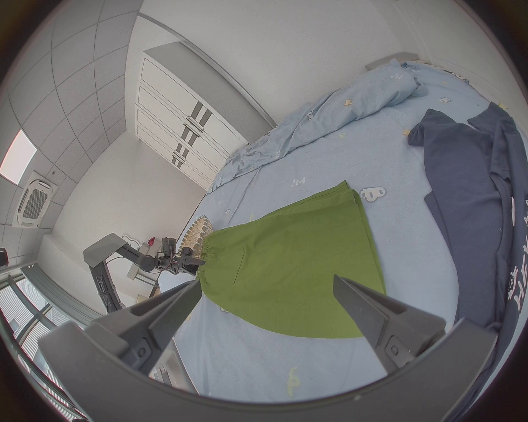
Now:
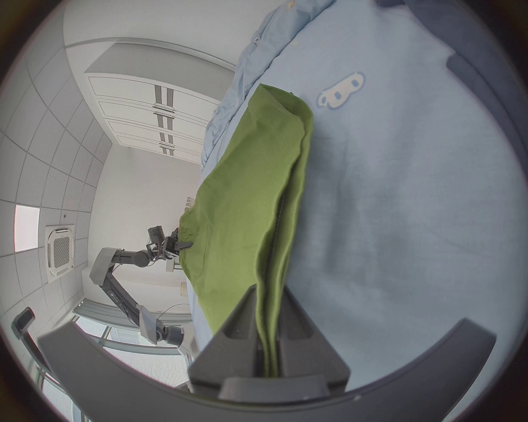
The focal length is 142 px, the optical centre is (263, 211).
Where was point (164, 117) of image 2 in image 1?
[190, 132]
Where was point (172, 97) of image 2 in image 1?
[207, 119]
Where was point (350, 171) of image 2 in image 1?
[374, 232]
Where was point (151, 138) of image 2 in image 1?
[167, 143]
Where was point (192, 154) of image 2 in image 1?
[199, 175]
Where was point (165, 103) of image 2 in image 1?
[197, 121]
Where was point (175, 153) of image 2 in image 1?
[183, 167]
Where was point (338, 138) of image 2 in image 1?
[369, 217]
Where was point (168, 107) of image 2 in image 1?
[199, 125]
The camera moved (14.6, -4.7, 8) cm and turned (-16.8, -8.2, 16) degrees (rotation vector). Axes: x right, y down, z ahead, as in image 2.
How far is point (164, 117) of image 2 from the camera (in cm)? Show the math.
Same point in image 1: (190, 132)
Lens distortion: too large to triangulate
Estimated depth ≈ 119.2 cm
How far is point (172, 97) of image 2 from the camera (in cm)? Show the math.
Same point in image 1: (207, 119)
Lens distortion: too large to triangulate
Estimated depth ≈ 93.1 cm
